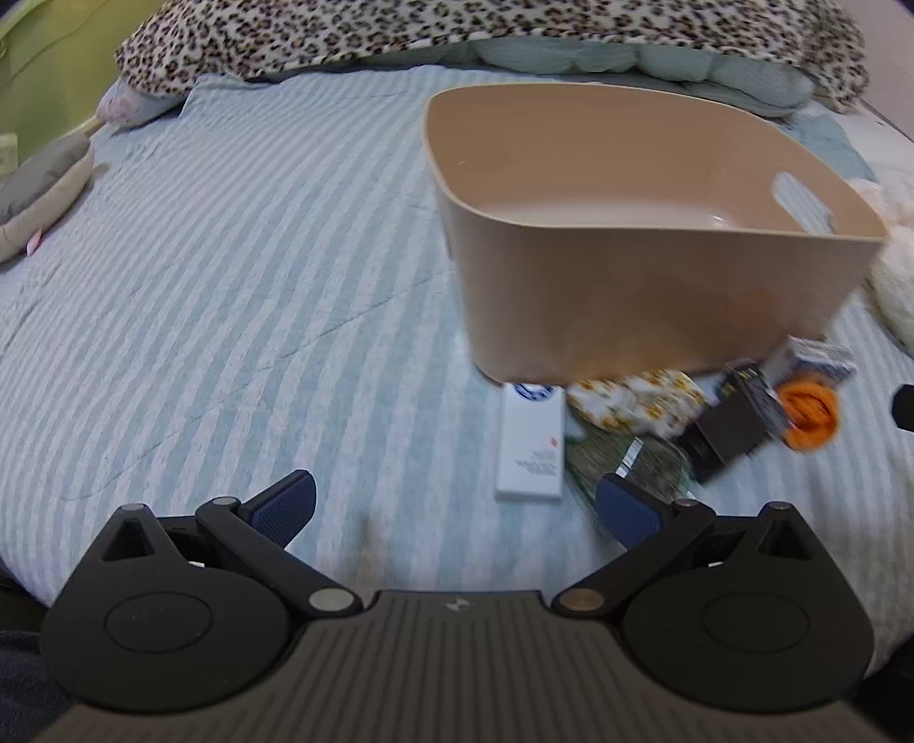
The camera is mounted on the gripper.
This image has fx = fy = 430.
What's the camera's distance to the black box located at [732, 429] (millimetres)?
The camera is 187 mm from the black box located at [732, 429].

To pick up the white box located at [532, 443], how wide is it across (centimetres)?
Approximately 3.2 cm.

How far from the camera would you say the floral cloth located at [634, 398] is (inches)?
I'd say 7.5 in.

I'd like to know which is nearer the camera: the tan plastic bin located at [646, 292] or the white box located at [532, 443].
The tan plastic bin, I think.

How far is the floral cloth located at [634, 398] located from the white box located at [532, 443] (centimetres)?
That's roughly 5.5 cm.

